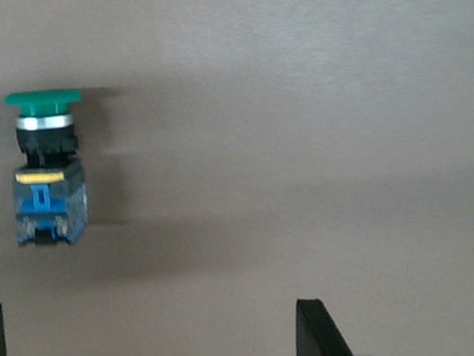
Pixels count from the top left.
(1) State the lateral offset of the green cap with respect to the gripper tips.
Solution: 6.0cm to the left
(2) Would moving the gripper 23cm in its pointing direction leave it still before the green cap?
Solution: Nope
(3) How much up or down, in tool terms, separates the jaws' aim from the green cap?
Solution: 6.2cm up
